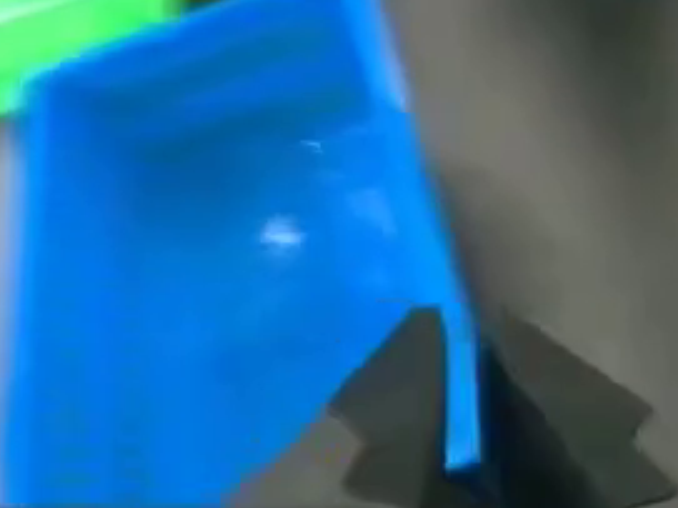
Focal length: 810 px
- I need the actual distance from the spot at (576, 86) to the spot at (361, 111), not the on-screen one.
1) 4.3 cm
2) 7.2 cm
- 2
- the camera and the spot at (576, 86) more than 11 cm apart?
1) Yes
2) No
- 1
- Please report the distance between the lens and the spot at (361, 111).
1) 12.7 cm
2) 58.3 cm
3) 124.9 cm
4) 27.2 cm
- 4
- How far from the camera would you say the spot at (133, 201) is?
1) 13.5 cm
2) 27.7 cm
- 2
